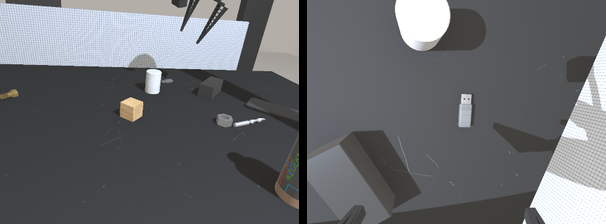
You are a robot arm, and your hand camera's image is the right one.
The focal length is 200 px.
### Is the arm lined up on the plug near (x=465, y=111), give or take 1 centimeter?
No.

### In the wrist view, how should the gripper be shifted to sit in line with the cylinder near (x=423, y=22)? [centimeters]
Left: 3 centimeters, then up: 8 centimeters.

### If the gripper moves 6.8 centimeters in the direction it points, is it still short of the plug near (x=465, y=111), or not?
Yes.

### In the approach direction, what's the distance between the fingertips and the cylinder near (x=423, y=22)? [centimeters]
11 centimeters.

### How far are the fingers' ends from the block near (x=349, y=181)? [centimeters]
14 centimeters.

